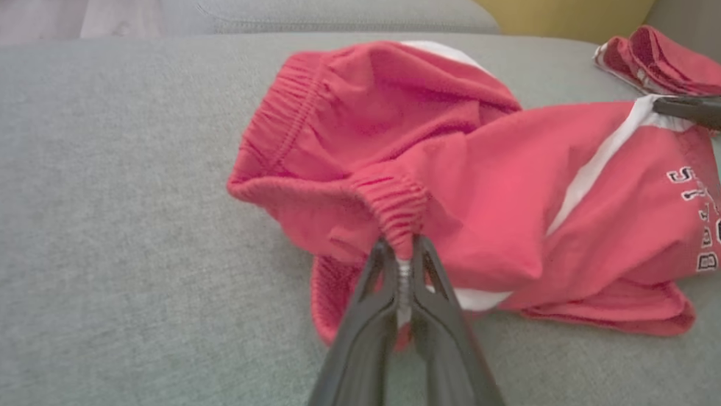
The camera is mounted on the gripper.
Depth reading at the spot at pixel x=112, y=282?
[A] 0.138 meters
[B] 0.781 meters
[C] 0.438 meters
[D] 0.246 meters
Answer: [A] 0.138 meters
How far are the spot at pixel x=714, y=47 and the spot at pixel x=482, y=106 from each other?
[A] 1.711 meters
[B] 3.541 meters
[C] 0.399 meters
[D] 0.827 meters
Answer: [D] 0.827 meters
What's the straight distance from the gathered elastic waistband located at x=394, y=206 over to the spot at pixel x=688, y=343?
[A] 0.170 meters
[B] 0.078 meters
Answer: [A] 0.170 meters
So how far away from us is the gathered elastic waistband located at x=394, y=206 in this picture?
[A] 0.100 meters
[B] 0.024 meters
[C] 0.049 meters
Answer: [A] 0.100 meters
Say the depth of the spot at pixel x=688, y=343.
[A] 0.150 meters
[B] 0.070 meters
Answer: [A] 0.150 meters
